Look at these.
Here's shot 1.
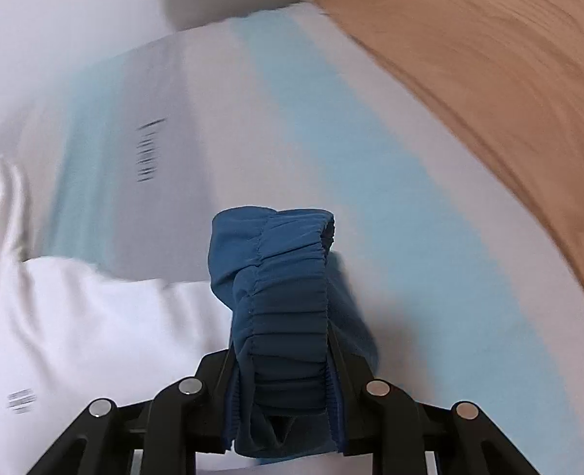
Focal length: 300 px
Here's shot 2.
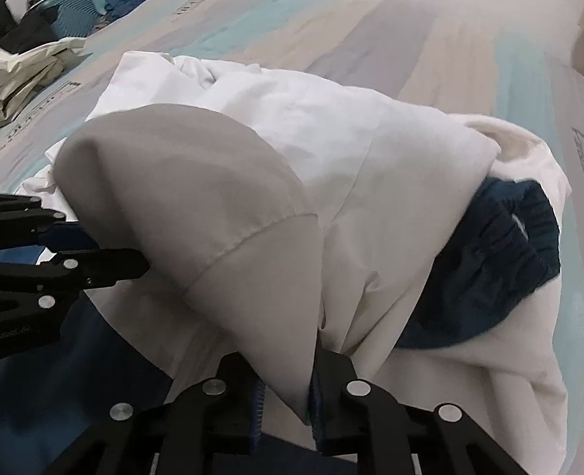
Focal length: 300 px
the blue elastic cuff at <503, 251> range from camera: 4.8 inches
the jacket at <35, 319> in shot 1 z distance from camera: 10.3 inches
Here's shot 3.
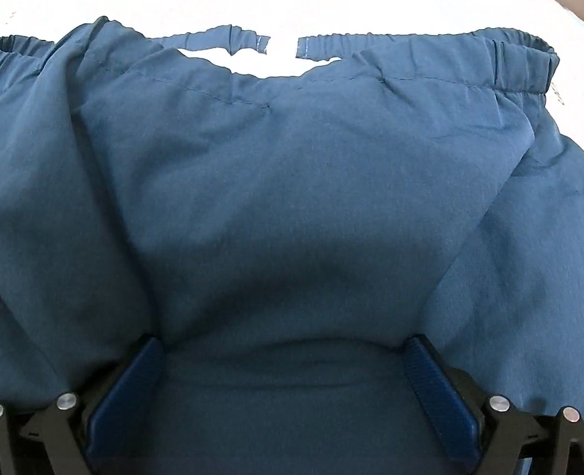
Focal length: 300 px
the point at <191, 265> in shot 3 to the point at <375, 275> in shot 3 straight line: 2.6 inches
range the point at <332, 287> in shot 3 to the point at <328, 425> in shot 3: 2.1 inches
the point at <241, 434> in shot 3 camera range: 3.6 inches
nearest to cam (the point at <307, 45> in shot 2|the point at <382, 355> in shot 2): the point at <382, 355> in shot 2
